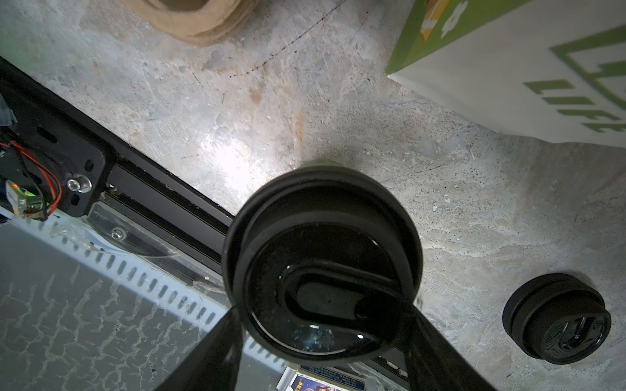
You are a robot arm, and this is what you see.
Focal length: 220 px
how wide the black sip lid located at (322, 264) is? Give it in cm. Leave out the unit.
7.8
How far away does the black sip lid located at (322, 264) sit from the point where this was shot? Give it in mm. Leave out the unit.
80
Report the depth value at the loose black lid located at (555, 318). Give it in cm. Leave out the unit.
20.7
